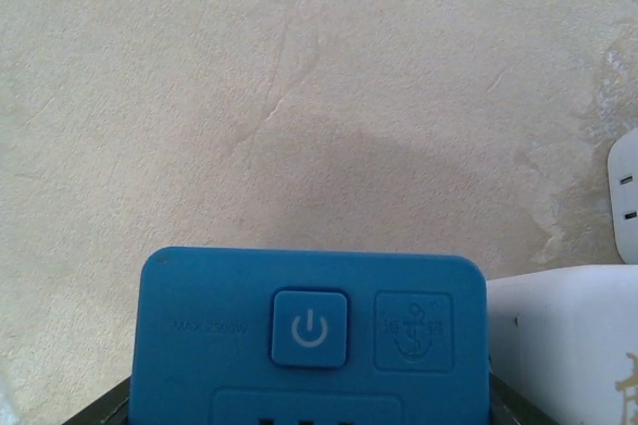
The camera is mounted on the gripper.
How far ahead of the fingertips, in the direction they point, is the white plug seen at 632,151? 7.5cm.
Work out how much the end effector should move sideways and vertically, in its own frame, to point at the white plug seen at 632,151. Right by 11.2cm, up by 3.6cm.
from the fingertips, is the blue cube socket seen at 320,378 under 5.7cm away Yes.
